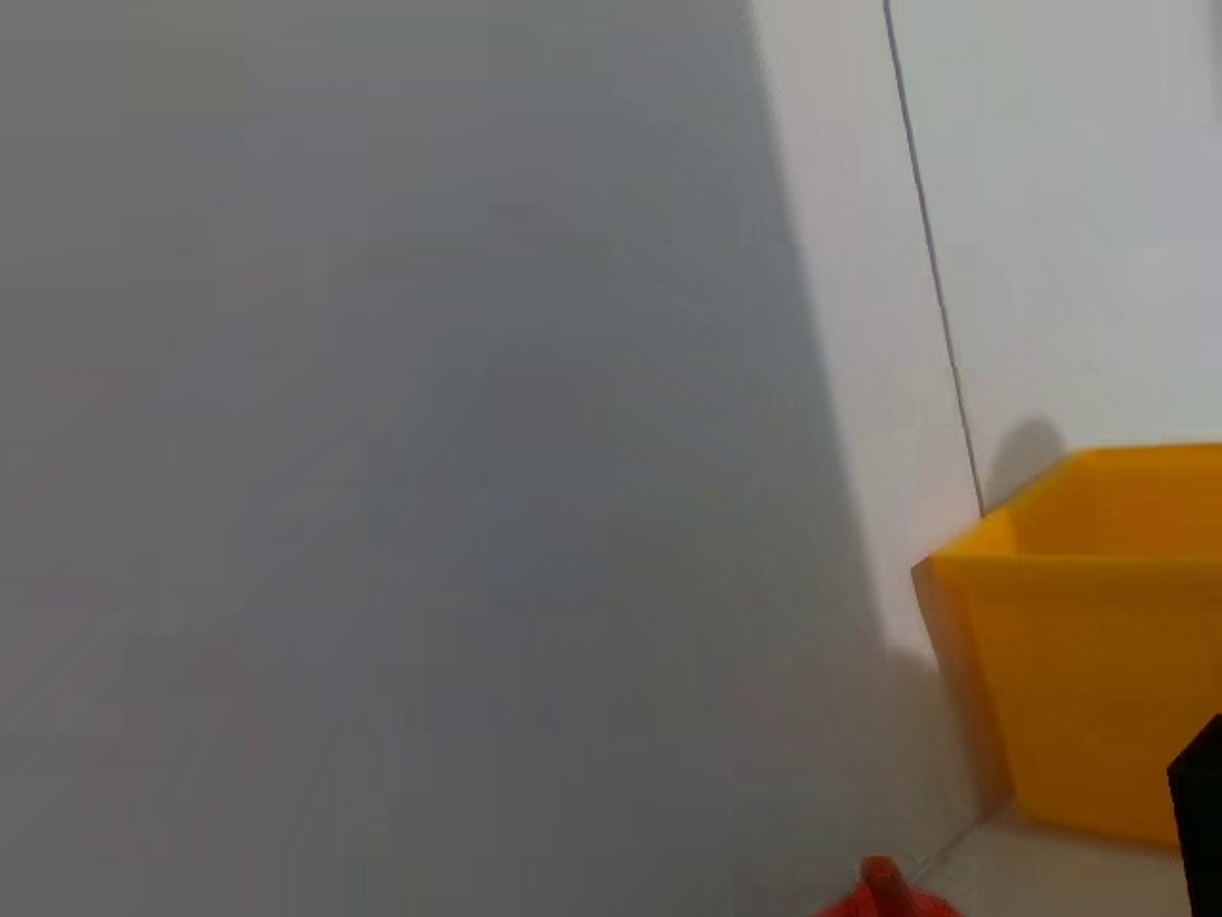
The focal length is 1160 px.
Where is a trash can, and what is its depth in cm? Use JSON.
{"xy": [1083, 587], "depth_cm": 42.2}
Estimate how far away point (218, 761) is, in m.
0.291
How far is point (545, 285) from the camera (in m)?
0.354
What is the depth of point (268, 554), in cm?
29.9
